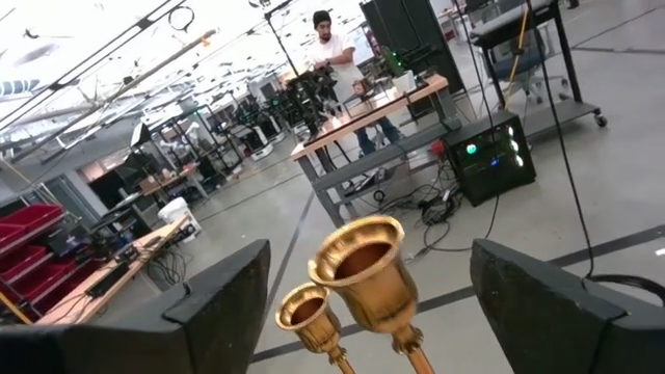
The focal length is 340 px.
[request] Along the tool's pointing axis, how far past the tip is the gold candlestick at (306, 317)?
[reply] It's 0.049 metres.
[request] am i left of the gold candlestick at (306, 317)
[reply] nope
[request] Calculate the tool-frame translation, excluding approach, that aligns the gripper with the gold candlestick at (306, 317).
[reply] Move the gripper 0.026 metres to the left and 0.070 metres down.
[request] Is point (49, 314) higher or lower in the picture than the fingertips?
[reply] Point (49, 314) is lower in the picture.
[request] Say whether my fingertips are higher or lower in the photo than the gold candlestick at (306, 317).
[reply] In the photo, the fingertips appear higher than the gold candlestick at (306, 317).
